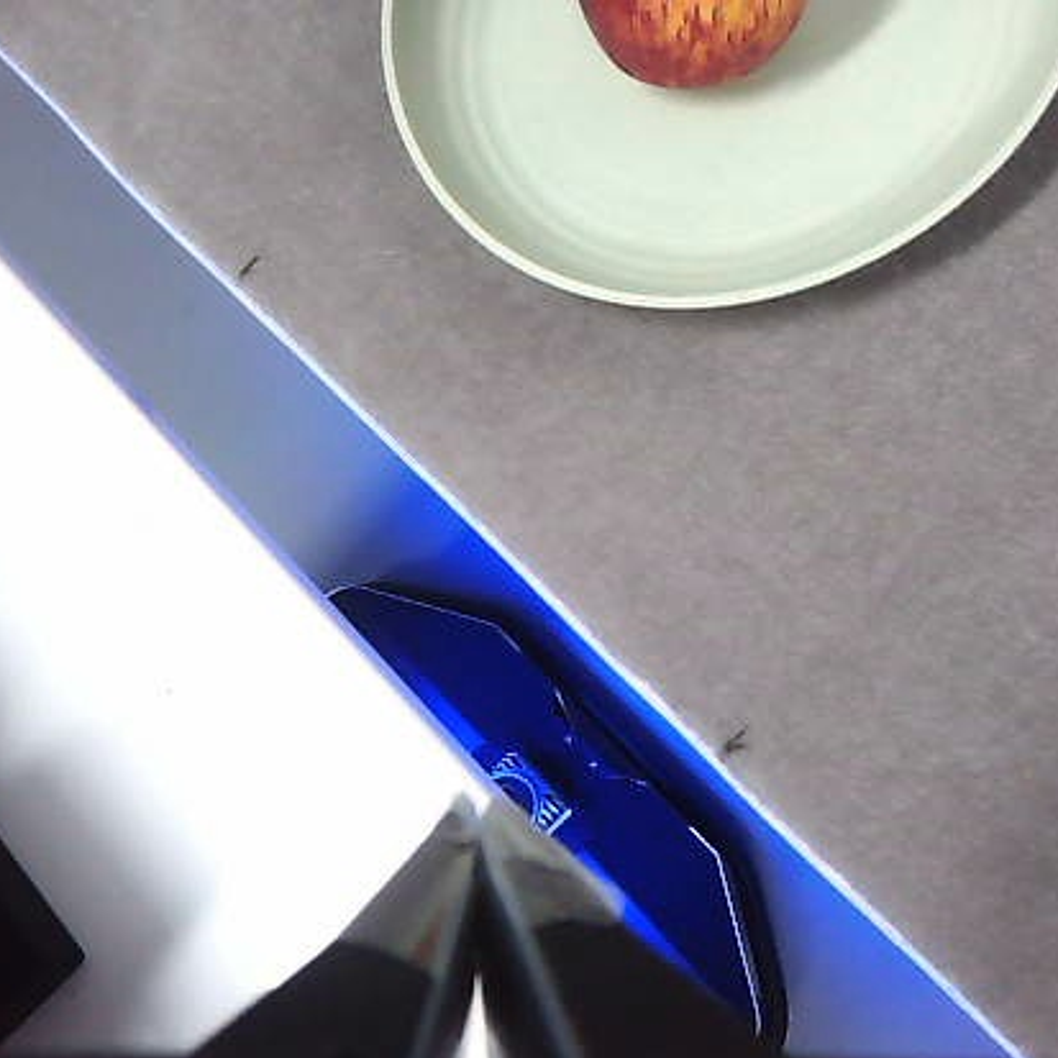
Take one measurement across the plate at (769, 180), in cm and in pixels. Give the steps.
Real size ≈ 16.7 cm
Edge pixels: (408, 156), (1010, 156)
Apparent size = 1010 − 408 = 602 px
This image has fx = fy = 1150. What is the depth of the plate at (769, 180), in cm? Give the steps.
Distance = focal length × real size / apparent size = 1150 × 16.7 / 602 = 31.9 cm
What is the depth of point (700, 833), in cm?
100.1
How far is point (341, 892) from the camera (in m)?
0.339
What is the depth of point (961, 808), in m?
0.304
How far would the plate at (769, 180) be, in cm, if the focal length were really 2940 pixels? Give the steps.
Distance = focal length × real size / apparent size = 2940 × 16.7 / 602 = 81.6 cm
